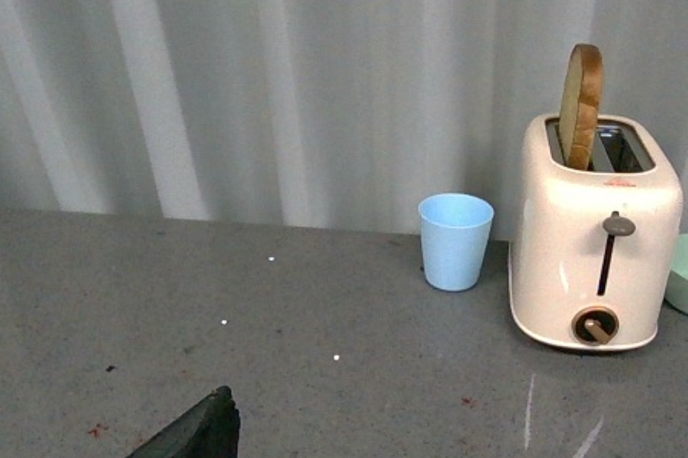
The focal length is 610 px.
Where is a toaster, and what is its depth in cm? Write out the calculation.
Position in the image: (592, 248)
Endpoints: (517, 223), (675, 243)
Span in pixels = √((675 - 517)² + (243 - 223)²) = 159 px
Physical span ≈ 13.3 cm
Distance = focal length · physical span / span in pixels = 610 · 13.3 / 159 = 51.0 cm
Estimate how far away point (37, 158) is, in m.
0.773
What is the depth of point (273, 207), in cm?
78.5
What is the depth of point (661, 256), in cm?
50.6
